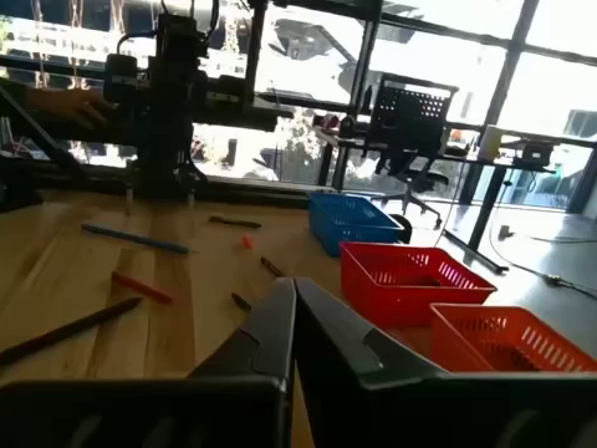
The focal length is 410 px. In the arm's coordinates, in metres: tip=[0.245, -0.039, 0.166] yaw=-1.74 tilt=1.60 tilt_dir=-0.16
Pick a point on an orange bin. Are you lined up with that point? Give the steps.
Orange bin: pixel (488, 337)
Spot straight below the gripper: below the picture
Error right in the picture ≈ 0.247 m
Error up in the picture ≈ 0.247 m
Picture right, in the arm's axes = (cos(yaw), sin(yaw)) = (cos(-1.74), sin(-1.74)) = (-0.168, -0.986)
Picture up, in the arm's axes = (-sin(yaw), cos(yaw)) = (0.986, -0.168)
Move = error right · picture right + error up · picture up = 0.247 · (-0.168, -0.986) + 0.247 · (0.986, -0.168) = (0.202, -0.285) m
Goal = tip + move = (0.245, -0.039) + (0.202, -0.285) = (0.447, -0.324) m
Distance to move = √(0.202² + (-0.285)²) = 0.349 m
Lined up (within 0.02 m)? 0.349 ≥ 0.02, so no
